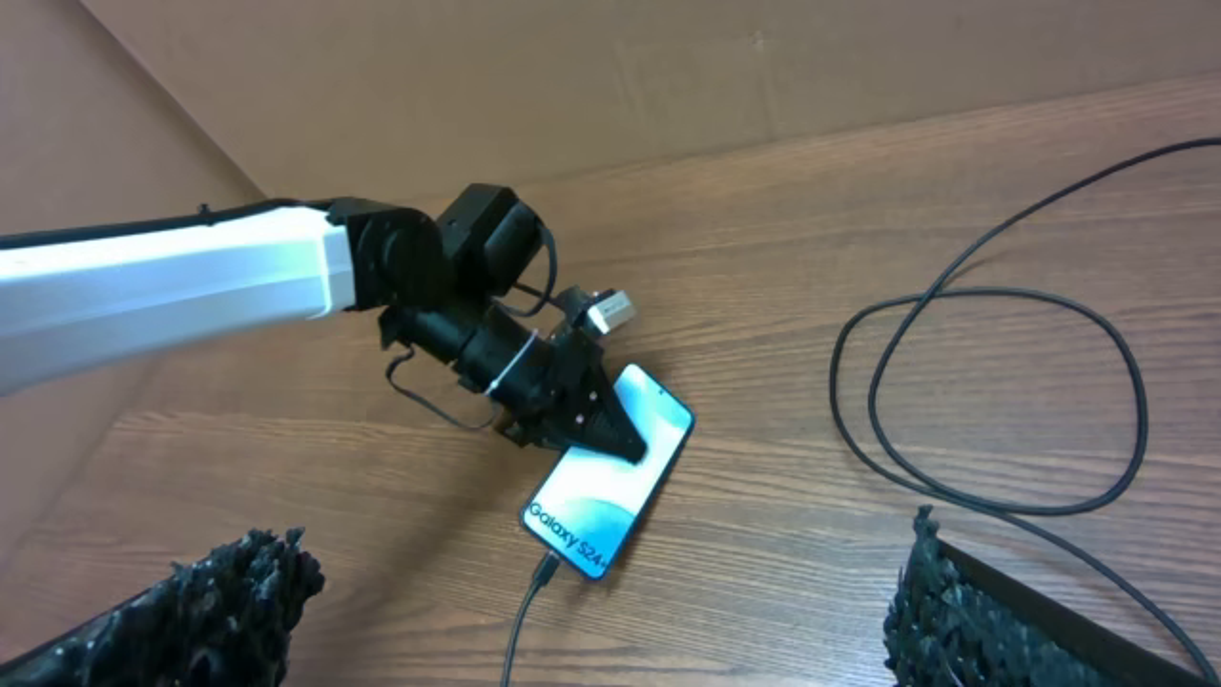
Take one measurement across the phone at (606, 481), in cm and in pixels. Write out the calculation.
Actual size ≈ 15.4 cm
Opposite edges: (557, 551), (670, 393)
Size in the image = √((670 − 557)² + (551 − 393)²) = 194 px
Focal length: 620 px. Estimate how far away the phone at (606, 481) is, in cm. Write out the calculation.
Distance from the camera = focal length × actual size ÷ size in the image = 620 × 15.4 ÷ 194 = 49.2 cm
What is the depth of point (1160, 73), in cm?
54.5
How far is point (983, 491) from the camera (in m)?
0.40
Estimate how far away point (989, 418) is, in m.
0.43
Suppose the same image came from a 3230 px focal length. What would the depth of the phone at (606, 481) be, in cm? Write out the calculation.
Distance from the camera = focal length × actual size ÷ size in the image = 3230 × 15.4 ÷ 194 = 256.4 cm
